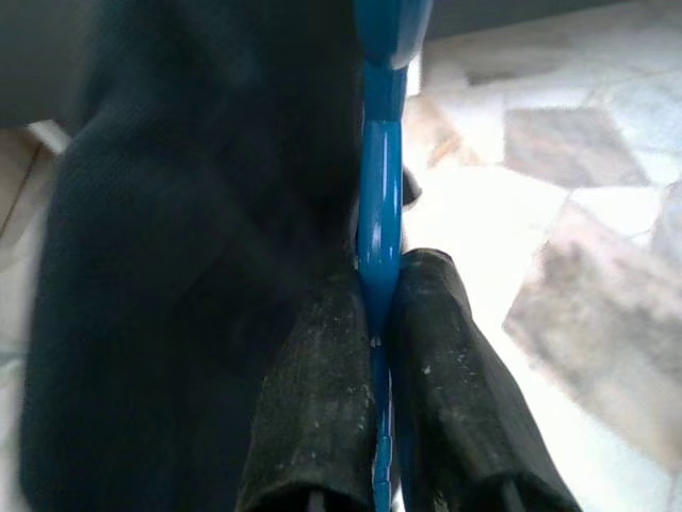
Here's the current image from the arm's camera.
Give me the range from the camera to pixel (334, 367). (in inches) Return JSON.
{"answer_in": 2}
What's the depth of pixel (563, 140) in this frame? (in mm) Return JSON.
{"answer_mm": 955}
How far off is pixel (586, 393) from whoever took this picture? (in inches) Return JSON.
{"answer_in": 27}
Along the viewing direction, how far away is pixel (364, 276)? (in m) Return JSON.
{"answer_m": 0.08}
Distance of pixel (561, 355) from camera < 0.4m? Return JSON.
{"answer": false}
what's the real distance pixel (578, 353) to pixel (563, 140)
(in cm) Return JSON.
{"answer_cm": 50}
